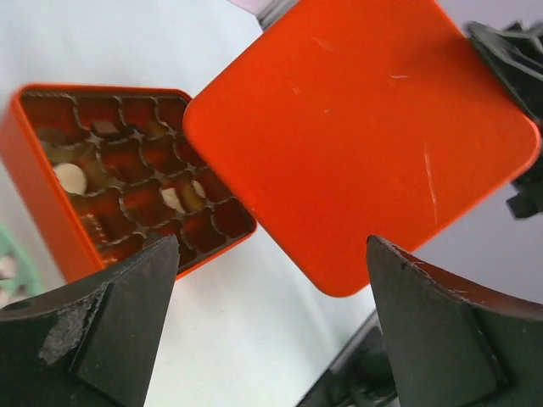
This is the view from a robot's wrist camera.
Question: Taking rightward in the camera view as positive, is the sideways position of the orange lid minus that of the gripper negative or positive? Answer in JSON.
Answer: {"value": "positive"}

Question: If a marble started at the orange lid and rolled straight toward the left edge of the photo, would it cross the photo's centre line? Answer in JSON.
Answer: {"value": "yes"}

